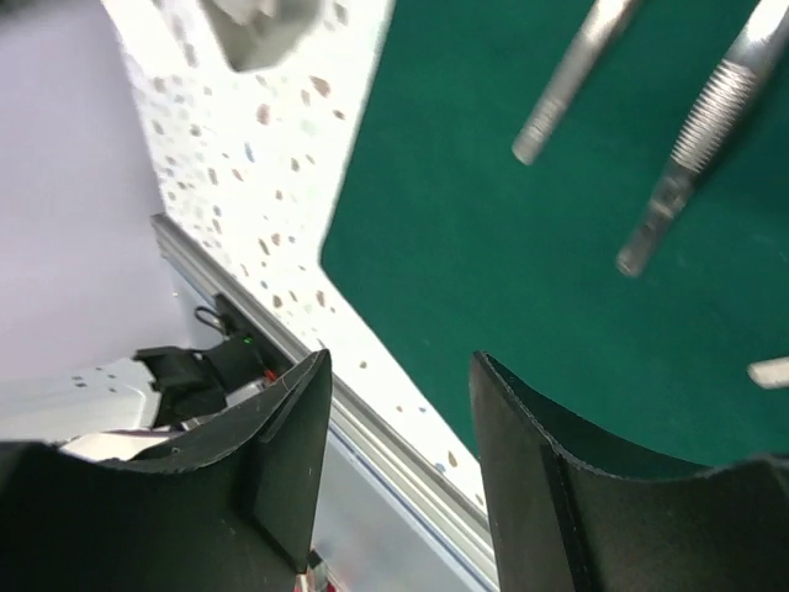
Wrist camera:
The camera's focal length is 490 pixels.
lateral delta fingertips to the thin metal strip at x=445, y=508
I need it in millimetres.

Best guess: 39mm to the right.

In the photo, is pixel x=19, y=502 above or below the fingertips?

In the photo, pixel x=19, y=502 is below the fingertips.

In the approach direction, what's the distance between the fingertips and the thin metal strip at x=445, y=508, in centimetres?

Around 5.8cm forward.

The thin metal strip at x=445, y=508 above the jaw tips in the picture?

No.

